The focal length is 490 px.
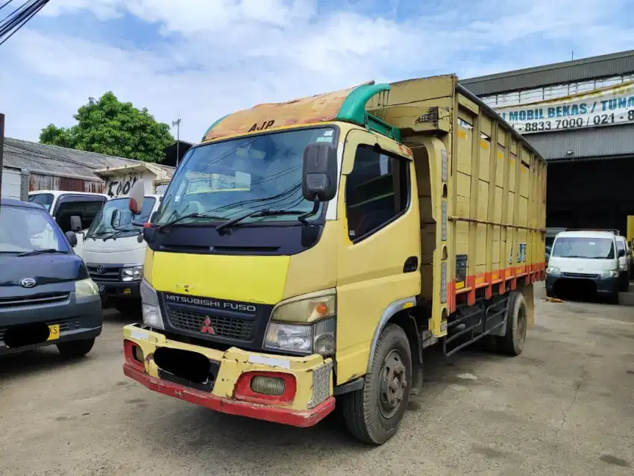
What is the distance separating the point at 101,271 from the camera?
7840 millimetres

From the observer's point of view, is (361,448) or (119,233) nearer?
(361,448)

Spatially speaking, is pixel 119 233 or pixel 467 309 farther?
pixel 119 233

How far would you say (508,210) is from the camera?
6164 mm

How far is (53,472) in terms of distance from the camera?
3.17m

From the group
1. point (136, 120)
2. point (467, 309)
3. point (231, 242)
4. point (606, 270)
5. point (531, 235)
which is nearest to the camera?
point (231, 242)

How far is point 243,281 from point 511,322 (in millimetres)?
4641

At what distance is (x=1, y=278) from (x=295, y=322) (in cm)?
353

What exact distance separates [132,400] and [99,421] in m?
0.50

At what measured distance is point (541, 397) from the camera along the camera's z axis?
491 centimetres

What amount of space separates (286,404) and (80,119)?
26.6m

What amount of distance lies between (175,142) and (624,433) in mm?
24127

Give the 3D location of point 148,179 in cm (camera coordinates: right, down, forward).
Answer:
(-388, -135, 1127)

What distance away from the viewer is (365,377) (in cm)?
337

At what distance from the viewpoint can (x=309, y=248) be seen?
296 centimetres

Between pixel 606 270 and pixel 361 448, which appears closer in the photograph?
pixel 361 448

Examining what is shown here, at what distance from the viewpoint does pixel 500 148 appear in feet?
18.8

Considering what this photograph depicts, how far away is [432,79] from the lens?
14.3ft

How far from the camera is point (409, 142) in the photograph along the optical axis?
429cm

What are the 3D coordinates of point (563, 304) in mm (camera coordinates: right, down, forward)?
(6295, 1705, 12469)

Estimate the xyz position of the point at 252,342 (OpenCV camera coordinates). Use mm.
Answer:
(-402, 648, 3043)

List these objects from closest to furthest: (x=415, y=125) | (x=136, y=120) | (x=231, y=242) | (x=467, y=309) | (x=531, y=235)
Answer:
1. (x=231, y=242)
2. (x=415, y=125)
3. (x=467, y=309)
4. (x=531, y=235)
5. (x=136, y=120)

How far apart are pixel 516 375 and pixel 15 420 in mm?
5098
